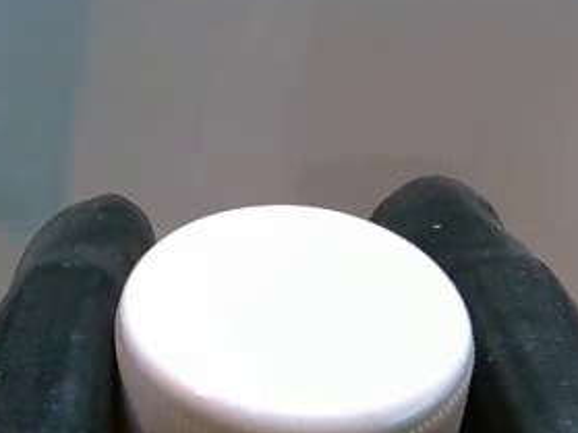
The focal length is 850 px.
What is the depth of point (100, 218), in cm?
8.3
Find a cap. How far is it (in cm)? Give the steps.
Position in the image: (297, 347)
Opposite edges: (125, 397), (463, 397)
Size in pixels = 463 - 125 = 338 px
Physical size ≈ 2.5 cm
Depth = focal length * physical size / size in pixels = 850 * 2.5 / 338 = 6.3 cm
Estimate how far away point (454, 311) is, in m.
0.066
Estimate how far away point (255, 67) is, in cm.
24.8
